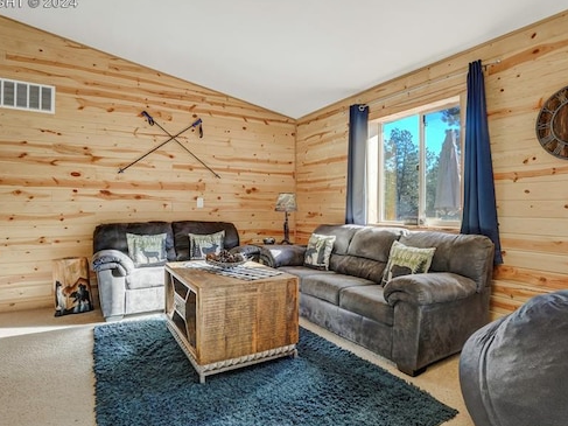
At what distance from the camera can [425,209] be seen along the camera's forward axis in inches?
141

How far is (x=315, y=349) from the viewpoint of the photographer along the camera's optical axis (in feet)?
8.84

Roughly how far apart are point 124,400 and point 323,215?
11.2 feet

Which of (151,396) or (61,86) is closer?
(151,396)

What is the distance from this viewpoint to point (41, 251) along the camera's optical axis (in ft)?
13.4

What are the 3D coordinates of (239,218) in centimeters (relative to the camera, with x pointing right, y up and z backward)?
(-64, -9, -522)

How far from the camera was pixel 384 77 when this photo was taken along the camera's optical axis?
12.5 ft

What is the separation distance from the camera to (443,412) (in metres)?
1.85

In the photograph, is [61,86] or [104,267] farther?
[61,86]

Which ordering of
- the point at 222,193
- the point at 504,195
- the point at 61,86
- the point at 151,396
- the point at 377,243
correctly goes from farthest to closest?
the point at 222,193
the point at 61,86
the point at 377,243
the point at 504,195
the point at 151,396

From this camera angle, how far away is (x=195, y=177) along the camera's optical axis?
4.93m

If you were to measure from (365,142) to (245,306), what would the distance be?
8.75ft

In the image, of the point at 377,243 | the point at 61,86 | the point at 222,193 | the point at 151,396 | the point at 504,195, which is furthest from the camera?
the point at 222,193

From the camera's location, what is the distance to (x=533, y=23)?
254 cm

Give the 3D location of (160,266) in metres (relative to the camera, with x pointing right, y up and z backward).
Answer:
(-1.36, -0.60, -3.96)

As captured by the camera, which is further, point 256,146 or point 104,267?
point 256,146

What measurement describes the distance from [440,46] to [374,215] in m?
1.98

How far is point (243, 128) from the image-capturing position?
523 cm

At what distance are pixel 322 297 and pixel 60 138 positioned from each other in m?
3.50

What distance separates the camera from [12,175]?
397cm

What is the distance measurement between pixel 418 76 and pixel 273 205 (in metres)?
2.82

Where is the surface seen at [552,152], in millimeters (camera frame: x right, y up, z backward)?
(1999, 451, -2440)

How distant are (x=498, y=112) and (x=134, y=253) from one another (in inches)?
154
